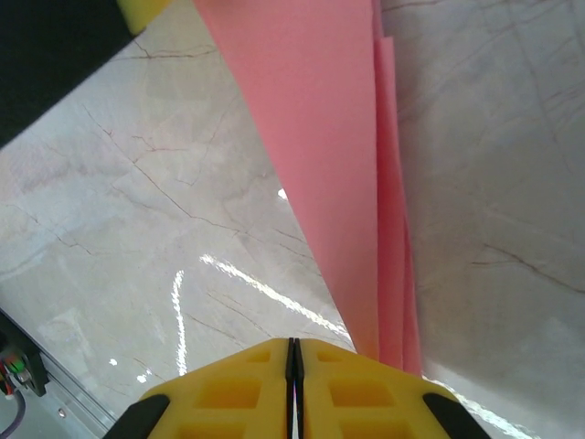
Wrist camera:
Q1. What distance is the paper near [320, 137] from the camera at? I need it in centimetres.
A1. ~8.6 centimetres

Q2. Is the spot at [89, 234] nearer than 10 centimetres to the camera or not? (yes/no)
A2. no

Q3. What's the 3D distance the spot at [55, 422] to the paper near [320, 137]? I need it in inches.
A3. ~17.4 inches

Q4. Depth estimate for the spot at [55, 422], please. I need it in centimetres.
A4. ~37.0 centimetres

